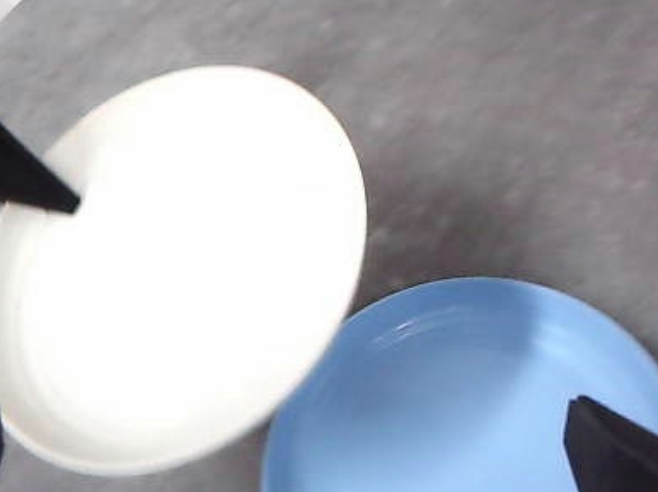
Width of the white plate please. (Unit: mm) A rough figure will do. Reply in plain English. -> 194 millimetres, roughly.
